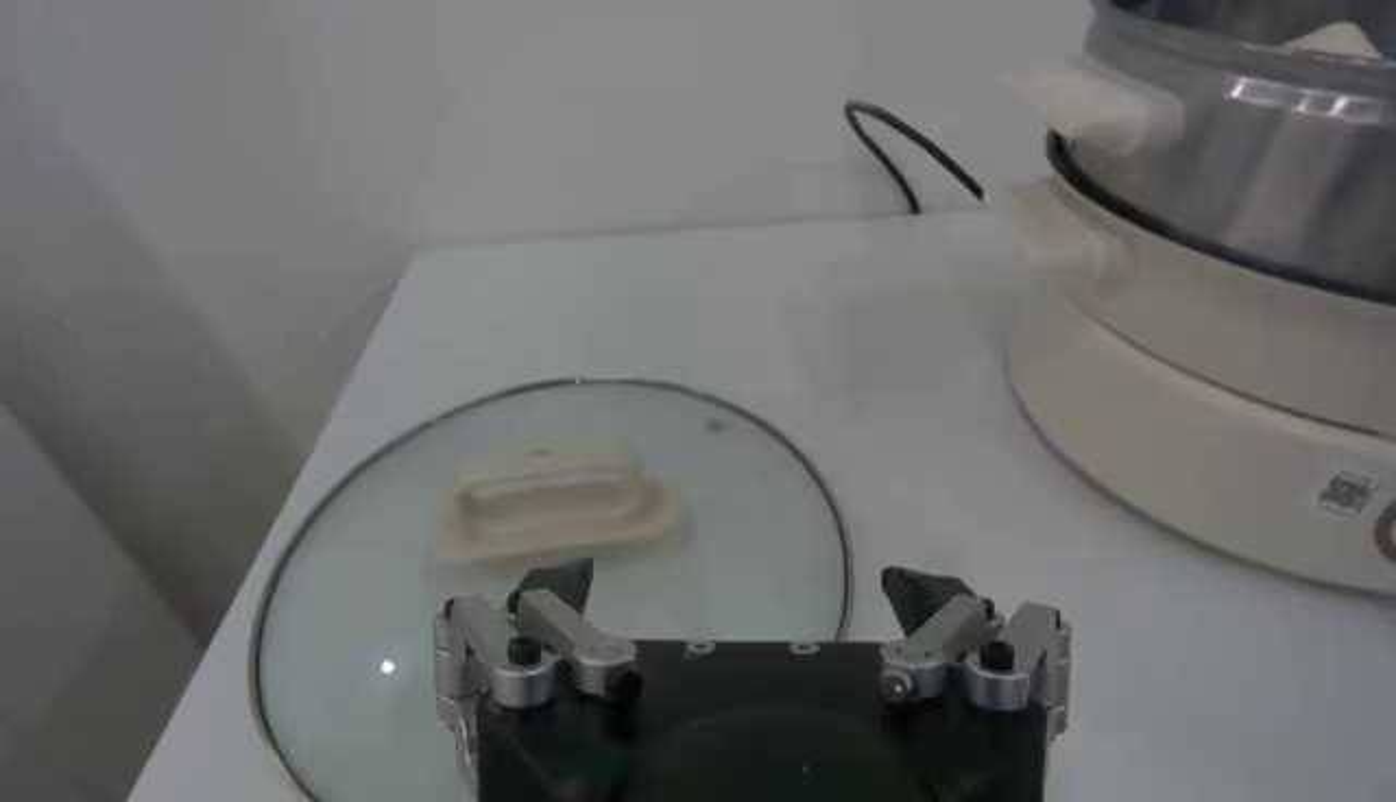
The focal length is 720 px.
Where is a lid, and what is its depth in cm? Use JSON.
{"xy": [738, 578], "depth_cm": 34.8}
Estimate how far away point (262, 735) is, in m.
0.284
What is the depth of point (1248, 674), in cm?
30.4
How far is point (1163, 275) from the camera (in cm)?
31.1
